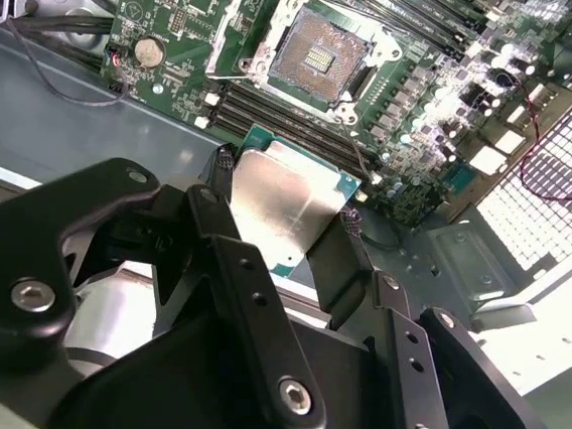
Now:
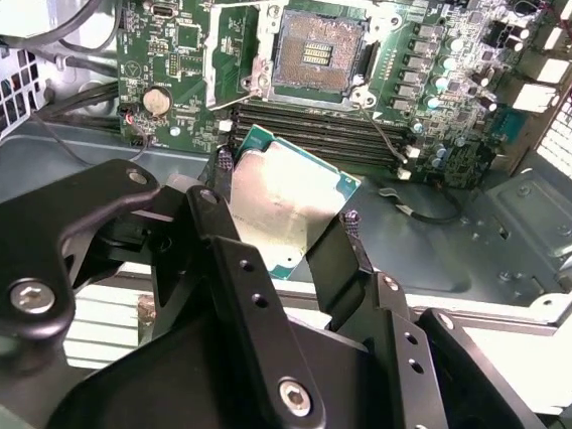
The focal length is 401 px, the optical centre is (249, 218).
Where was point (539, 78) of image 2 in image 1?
[496, 144]
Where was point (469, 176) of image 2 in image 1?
[413, 214]
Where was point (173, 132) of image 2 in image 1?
[156, 89]
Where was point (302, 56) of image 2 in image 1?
[304, 57]
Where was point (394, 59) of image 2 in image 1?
[384, 88]
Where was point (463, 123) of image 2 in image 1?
[423, 165]
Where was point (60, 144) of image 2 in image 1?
[33, 63]
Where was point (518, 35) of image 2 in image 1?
[490, 102]
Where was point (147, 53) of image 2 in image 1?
[154, 0]
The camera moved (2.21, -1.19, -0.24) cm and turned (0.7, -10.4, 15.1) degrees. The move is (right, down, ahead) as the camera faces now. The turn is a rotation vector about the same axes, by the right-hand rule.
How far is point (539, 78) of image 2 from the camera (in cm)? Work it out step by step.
Match in image 1: (496, 144)
Lens distortion: small
Without the rotation = (496, 144) rotated by (-0.7, 10.4, -15.1) degrees = (575, 59)
Disparity in x = 575 - 539 = 36 px
Pixels from centre = 575 - 249 = 326 px
Depth = (focal length * move right - pixels from centre * move ahead) / disparity = (401 * 2.21 - 326 * (-0.24)) / 36 = (886.21 - (-78.24)) / 36 = 964.45 / 36 = 26.8 cm
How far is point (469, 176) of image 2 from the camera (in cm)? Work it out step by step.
Match in image 1: (413, 214)
Lens distortion: small
Without the rotation = (413, 214) rotated by (-0.7, 10.4, -15.1) degrees = (498, 162)
Disparity in x = 498 - 469 = 29 px
Pixels from centre = 498 - 249 = 249 px
Depth = (focal length * move right - pixels from centre * move ahead) / disparity = (401 * 2.21 - 249 * (-0.24)) / 29 = (886.21 - (-59.76)) / 29 = 945.97 / 29 = 32.6 cm
